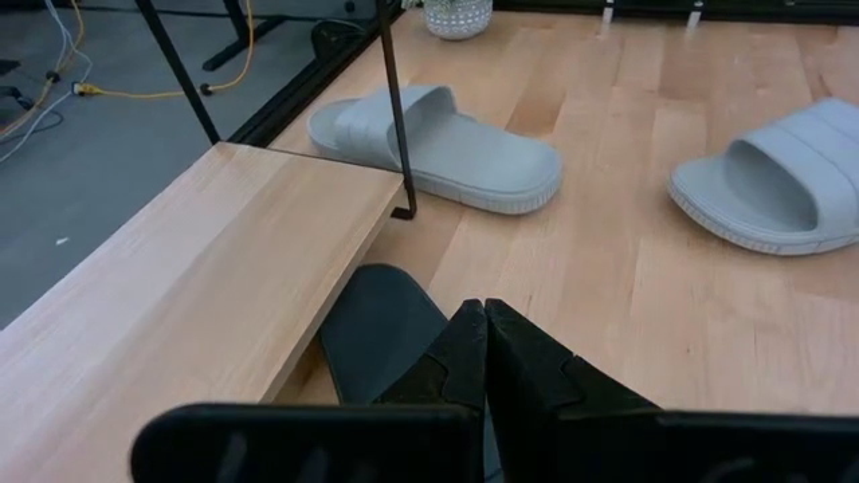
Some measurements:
(1) In image coordinates where x increases rightward, what sign, negative or positive, does the horizontal displacement from the pale grey slide seen at (768, 193) to the strap seen at (365, 133) have?
Solution: Negative
(2) Which way should a wrist camera swing, left or right, to re-center its view from the pale grey slide seen at (768, 193) to the strap seen at (365, 133)?
Solution: Left
